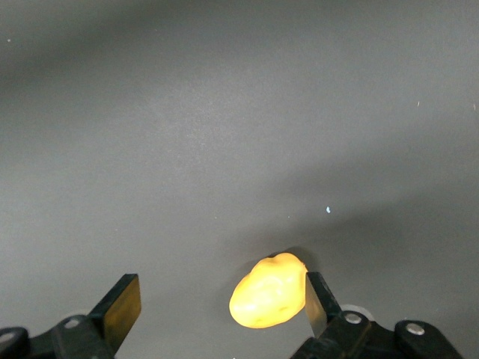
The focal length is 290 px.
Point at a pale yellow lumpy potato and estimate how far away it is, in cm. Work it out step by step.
Position in the image: (268, 297)
Edge pixels: (242, 325), (302, 262)
Size in the image = √((302 − 242)² + (325 − 262)²) = 87 px
Real size ≈ 8.7 cm
Distance = focal length × real size ÷ size in the image = 290 × 8.7 ÷ 87 = 29.0 cm
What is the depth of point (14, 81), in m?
0.351
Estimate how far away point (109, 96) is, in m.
0.338
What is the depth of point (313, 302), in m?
0.132
